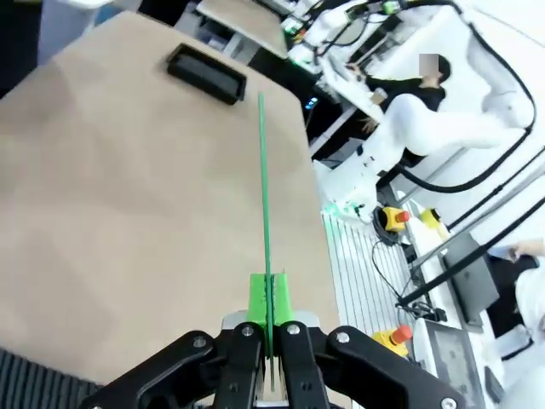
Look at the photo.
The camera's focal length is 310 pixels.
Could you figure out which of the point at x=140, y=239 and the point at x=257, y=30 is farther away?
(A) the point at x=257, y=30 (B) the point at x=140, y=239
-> (A)
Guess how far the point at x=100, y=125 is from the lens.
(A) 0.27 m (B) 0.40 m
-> (B)
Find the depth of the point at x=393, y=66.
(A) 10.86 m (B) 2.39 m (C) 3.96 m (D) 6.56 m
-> (C)
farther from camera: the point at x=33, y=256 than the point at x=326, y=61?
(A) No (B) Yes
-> (A)
